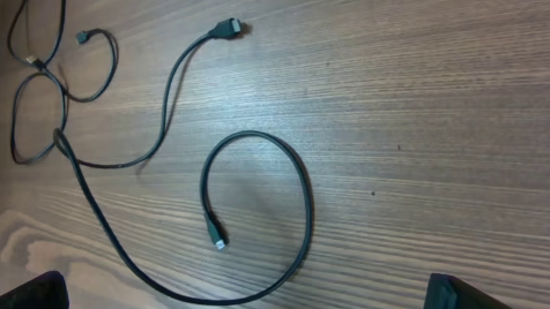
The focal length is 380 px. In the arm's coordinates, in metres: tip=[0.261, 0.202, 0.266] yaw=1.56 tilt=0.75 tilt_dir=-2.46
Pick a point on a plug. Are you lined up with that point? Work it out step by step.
Plug: at (227, 30)
Going straight down, the gripper lands at: (414, 229)
Error right in the picture ≈ -0.199 m
Error up in the picture ≈ 0.231 m
Picture right, in the arm's axes = (cos(yaw), sin(yaw)) = (cos(1.56), sin(1.56)) = (0.011, 1.000)
Picture up, in the arm's axes = (-sin(yaw), cos(yaw)) = (-1.000, 0.011)
Move = error right × picture right + error up × picture up = -0.199 × (0.011, 1.000) + 0.231 × (-1.000, 0.011) = (-0.233, -0.196) m
Target = tip + move = (0.261, 0.202) + (-0.233, -0.196) = (0.028, 0.006) m
Distance to move = √((-0.233)² + (-0.196)²) = 0.304 m
Lined up (within 0.02 m)? 0.304 ≥ 0.02, so no
